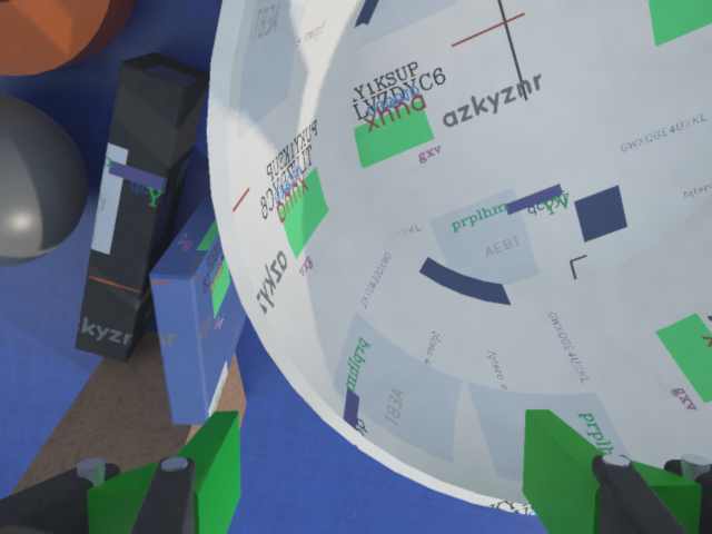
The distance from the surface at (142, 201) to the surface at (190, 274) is 4 cm.
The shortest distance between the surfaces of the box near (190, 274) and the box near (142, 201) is 1 cm.
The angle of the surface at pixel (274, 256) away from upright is 10°.
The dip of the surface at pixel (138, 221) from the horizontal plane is 0°.
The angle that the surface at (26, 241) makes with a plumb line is 40°.
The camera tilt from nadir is 27°.
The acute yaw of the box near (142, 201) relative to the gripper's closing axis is 70°.
